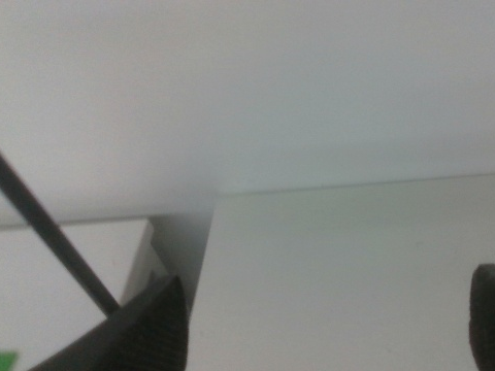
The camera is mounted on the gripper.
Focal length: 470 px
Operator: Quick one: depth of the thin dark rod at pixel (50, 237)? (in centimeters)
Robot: Approx. 44.1 cm.
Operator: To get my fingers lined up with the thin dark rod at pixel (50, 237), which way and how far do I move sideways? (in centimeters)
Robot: 25.5 cm to the left.
